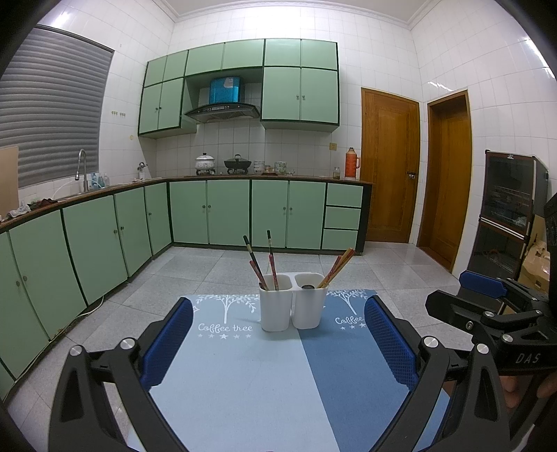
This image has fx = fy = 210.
the white two-cup utensil holder at pixel (x=292, y=303) depth estimate (m): 0.46
point-to-point distance the grey tiled floor at pixel (x=195, y=271)–the blue two-tone mat at pixel (x=244, y=376) (m): 1.56
range to the blue two-tone mat at pixel (x=244, y=376) (m): 0.34
distance camera to the grey tiled floor at pixel (x=195, y=271) (m): 1.75
excess range of point (x=251, y=121) relative to point (x=382, y=330) (m): 2.21
point (x=382, y=330) / the white two-cup utensil holder at pixel (x=292, y=303) distance (m): 0.37
further back: point (x=327, y=72) or point (x=375, y=368): point (x=327, y=72)
